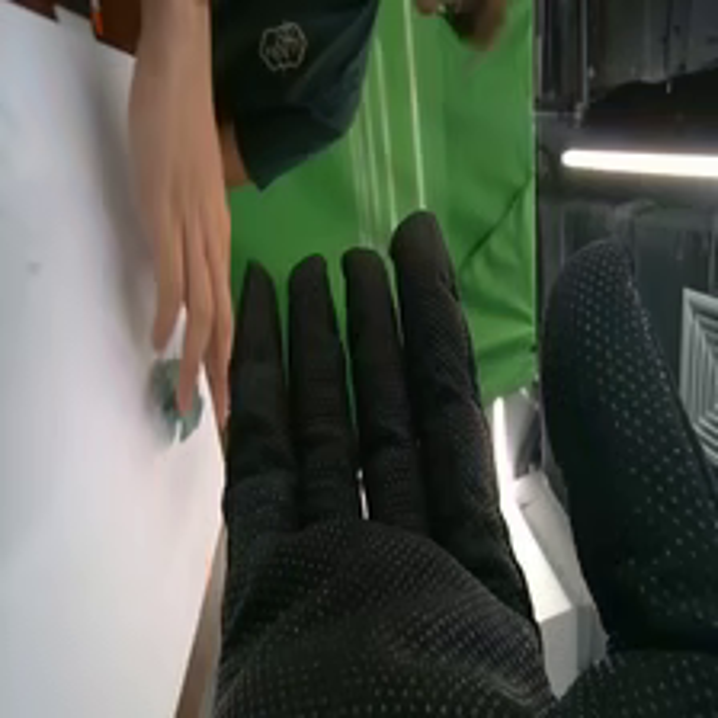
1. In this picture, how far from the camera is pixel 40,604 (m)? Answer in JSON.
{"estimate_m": 0.181}
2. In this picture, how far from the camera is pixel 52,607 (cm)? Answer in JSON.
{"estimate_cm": 18.8}
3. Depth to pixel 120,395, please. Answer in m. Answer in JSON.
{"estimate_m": 0.265}
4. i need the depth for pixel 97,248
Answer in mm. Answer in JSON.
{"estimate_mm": 261}
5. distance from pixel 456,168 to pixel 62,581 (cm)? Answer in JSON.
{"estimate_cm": 143.0}
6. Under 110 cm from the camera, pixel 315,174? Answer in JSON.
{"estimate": false}
